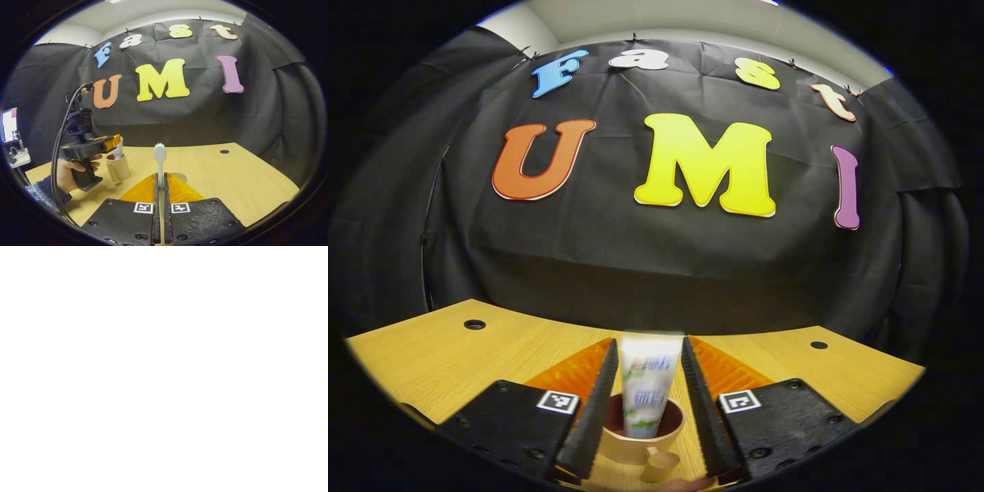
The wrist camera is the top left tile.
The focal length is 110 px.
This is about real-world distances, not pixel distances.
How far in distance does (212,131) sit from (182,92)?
1.116 ft

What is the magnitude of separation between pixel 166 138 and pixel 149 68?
1.915ft

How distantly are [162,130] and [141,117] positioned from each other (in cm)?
18.0

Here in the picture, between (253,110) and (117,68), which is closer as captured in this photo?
(253,110)

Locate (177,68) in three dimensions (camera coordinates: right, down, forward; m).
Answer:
(0.092, -0.415, 0.652)

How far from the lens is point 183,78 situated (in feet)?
2.114

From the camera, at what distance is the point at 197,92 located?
624 millimetres

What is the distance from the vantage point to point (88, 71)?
867 millimetres

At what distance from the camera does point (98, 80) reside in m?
0.839

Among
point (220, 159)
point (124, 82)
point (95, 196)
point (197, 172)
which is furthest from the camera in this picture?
point (124, 82)

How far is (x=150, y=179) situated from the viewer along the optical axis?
0.118 m

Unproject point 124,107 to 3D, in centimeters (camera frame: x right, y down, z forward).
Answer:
(-29.4, -13.2, 76.5)

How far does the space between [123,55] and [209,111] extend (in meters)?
0.924

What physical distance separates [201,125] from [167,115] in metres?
0.222

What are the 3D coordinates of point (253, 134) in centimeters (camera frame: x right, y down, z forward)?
(61.0, 8.0, 55.5)

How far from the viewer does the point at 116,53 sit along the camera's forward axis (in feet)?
2.612

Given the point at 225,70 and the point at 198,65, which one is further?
the point at 198,65

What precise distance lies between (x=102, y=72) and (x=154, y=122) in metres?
0.780

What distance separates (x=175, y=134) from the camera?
0.697m

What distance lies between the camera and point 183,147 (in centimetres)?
66.0

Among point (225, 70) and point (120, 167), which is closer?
point (120, 167)

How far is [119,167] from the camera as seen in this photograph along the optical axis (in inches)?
12.01

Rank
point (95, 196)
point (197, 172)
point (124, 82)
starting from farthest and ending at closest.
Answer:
point (124, 82) → point (197, 172) → point (95, 196)
